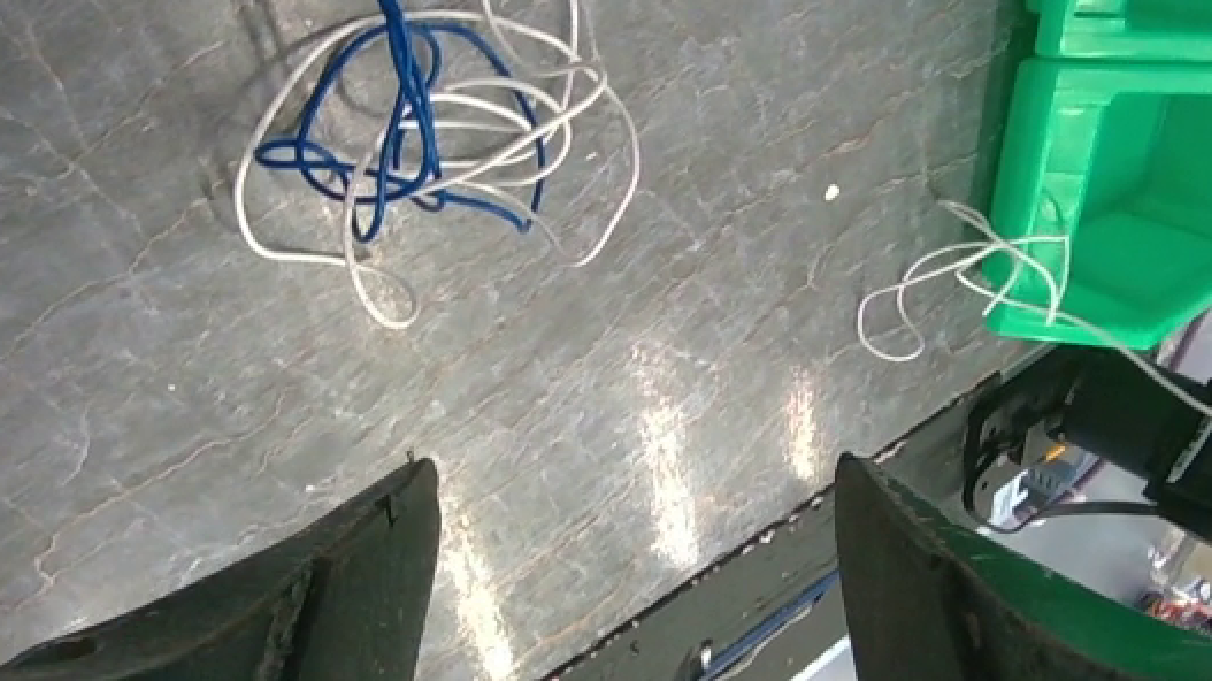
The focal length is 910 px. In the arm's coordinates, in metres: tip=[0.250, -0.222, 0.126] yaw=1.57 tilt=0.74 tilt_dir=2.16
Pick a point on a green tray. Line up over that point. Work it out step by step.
Green tray: pixel (1180, 173)
Where the gripper would land: (363, 271)
Gap right in the picture ≈ 0.430 m
Gap up in the picture ≈ -0.045 m (as if seen from straight overhead; perspective puts the point's pixel above the landing spot)
Picture right, in the arm's axes = (cos(yaw), sin(yaw)) = (cos(1.57), sin(1.57)) = (0.001, 1.000)
Picture up, in the arm's axes = (-sin(yaw), cos(yaw)) = (-1.000, 0.001)
Move = gap right * picture right + gap up * picture up = 0.430 * (0.001, 1.000) + (-0.045) * (-1.000, 0.001) = (0.045, 0.430) m
New position = tip + move = (0.250, -0.222) + (0.045, 0.430) = (0.295, 0.208) m
Length of the move = sqrt(0.045^2 + 0.430^2) = 0.432 m
Lined up to begin with (within 0.02 m)? 0.432 >= 0.02, so no
